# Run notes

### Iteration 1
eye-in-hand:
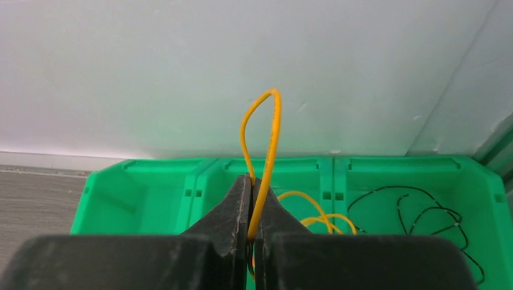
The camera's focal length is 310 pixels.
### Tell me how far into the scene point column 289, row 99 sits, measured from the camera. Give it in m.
0.243 m


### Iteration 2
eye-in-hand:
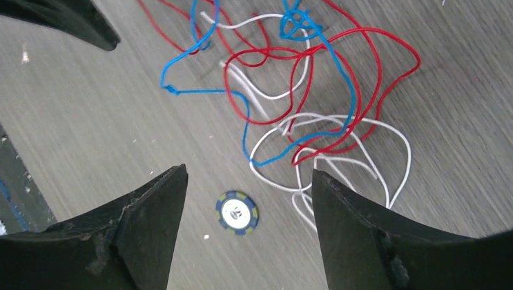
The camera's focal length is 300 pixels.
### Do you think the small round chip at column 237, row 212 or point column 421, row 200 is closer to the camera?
point column 421, row 200

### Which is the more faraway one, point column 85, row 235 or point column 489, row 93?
point column 489, row 93

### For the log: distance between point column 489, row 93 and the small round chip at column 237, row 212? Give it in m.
0.197 m

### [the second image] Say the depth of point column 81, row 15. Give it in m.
0.151 m


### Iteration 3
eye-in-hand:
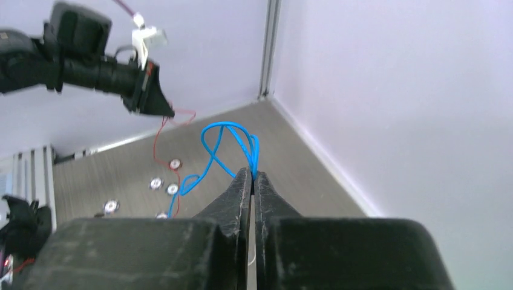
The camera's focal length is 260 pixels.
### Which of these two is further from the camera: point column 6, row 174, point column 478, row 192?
point column 6, row 174

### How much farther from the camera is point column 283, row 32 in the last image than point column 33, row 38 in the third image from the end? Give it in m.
0.585 m

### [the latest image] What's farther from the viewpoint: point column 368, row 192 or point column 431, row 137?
point column 368, row 192

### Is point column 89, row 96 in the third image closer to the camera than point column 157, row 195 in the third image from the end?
no

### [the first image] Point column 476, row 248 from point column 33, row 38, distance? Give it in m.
0.372 m

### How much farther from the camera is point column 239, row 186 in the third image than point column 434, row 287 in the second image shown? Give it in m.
0.059 m

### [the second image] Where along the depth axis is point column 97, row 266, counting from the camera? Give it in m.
0.066 m

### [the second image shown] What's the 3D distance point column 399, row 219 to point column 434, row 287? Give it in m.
0.032 m

